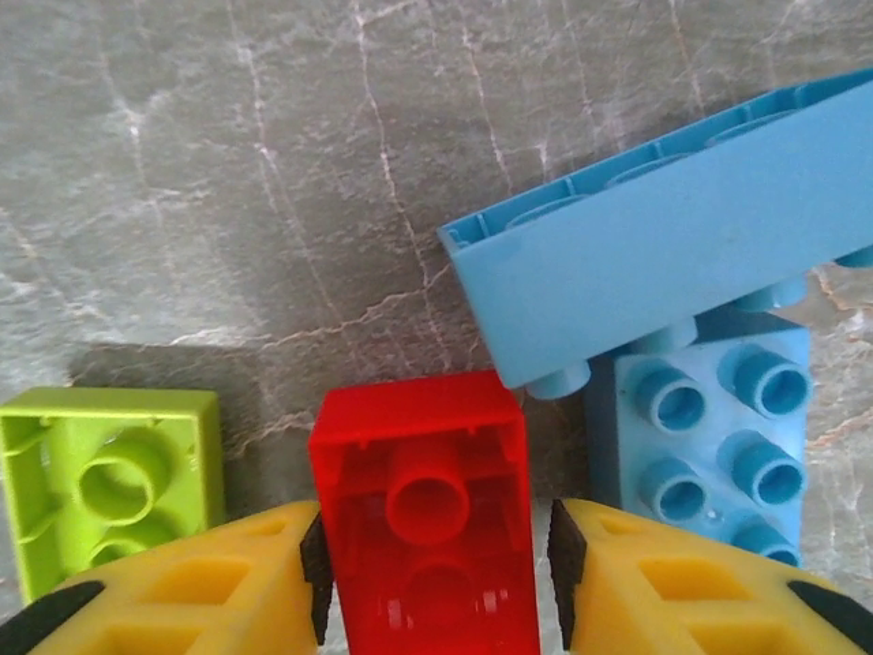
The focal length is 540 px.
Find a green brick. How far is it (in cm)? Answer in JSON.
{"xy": [113, 470], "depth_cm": 9.2}
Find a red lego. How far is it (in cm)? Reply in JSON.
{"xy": [419, 460], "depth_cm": 8.2}
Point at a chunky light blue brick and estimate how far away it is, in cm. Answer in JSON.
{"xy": [714, 214], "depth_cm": 6.4}
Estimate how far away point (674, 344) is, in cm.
7.1
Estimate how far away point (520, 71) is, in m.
0.087
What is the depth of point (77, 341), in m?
0.094
